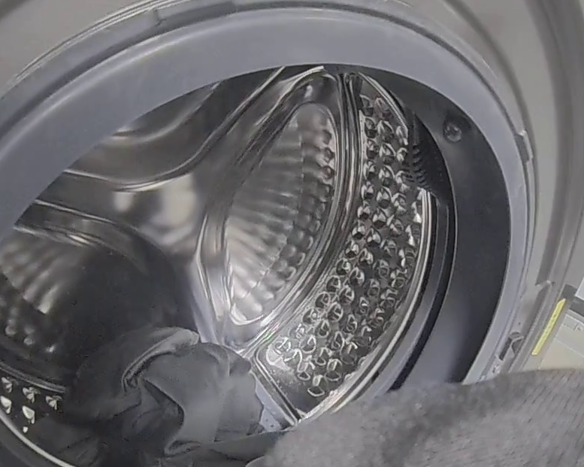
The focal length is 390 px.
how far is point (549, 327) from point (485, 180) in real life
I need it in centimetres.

Approx. 19.4 cm

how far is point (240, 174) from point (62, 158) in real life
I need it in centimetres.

Approx. 34.5 cm

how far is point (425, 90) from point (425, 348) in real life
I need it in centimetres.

Approx. 20.7 cm

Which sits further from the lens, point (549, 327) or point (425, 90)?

Point (549, 327)

